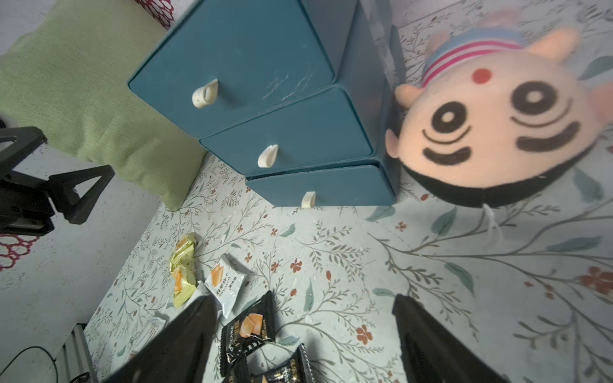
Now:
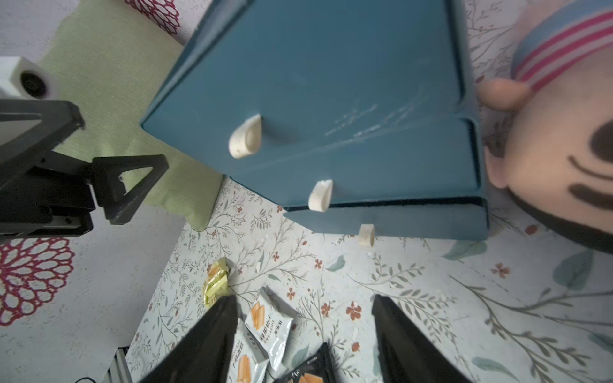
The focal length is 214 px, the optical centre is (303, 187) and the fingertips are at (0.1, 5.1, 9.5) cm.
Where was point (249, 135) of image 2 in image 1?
[207, 90]
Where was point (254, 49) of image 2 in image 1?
[209, 30]
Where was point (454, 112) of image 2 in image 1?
[333, 83]
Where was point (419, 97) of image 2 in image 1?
[310, 70]
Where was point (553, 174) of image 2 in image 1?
[415, 143]
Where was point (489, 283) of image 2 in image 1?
[392, 236]
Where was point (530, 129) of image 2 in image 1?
[409, 115]
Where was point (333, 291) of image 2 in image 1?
[282, 252]
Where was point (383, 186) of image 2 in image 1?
[313, 150]
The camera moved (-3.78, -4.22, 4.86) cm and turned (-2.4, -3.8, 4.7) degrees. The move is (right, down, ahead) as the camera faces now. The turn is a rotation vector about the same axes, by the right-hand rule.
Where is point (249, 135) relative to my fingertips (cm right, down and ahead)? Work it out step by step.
Same point in image 1: (207, 90)
Lens distortion: small, but non-square pixels can throw off triangulation
Depth by eye ~ 10.8 cm
Right of the camera = (x - centre x) * depth / focal length = (249 - 303) * 10.8 / 214 = -2.7 cm
Down from the camera = (y - centre y) * depth / focal length = (135 - 187) * 10.8 / 214 = -2.6 cm
From the fingertips = (right, down, depth) - fingertips = (-2.7, -2.6, 10.8) - (0.1, 5.1, 9.5) = (-2.8, -7.7, 1.3) cm
Between the fingers? no
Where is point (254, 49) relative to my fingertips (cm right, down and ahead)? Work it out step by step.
Same point in image 1: (209, 30)
Lens distortion: small
Corrected for the turn = (209, 30) rotated by (2.4, 3.8, -4.7) degrees = (210, 28)
Disparity in x = 210 - 254 = -44 px
Pixels from centre = 210 - 303 = -93 px
Depth = (focal length * move right - pixels from centre * move ahead) / disparity = (214 * (-3.78) - (-93) * 4.86) / (-44) = (-808.92 - (-451.98)) / (-44) = -356.94 / (-44) = 8.1 cm
Right of the camera ~ -1.9 cm
Down from the camera ~ -4.9 cm
From the fingertips = (right, down, depth) - fingertips = (-1.9, -4.9, 8.1) - (0.1, 5.1, 9.5) = (-2.0, -10.0, -1.4) cm
Between the fingers? no
